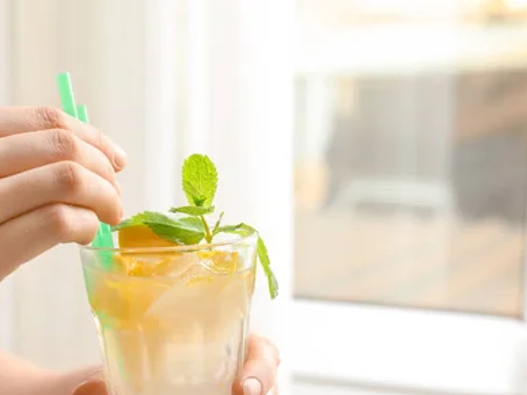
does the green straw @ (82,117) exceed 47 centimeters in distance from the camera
Yes
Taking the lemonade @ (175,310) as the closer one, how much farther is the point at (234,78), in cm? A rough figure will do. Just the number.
46
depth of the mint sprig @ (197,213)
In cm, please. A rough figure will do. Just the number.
73
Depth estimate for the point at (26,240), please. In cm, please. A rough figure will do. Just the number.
68
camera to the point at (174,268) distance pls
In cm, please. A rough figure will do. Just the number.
72
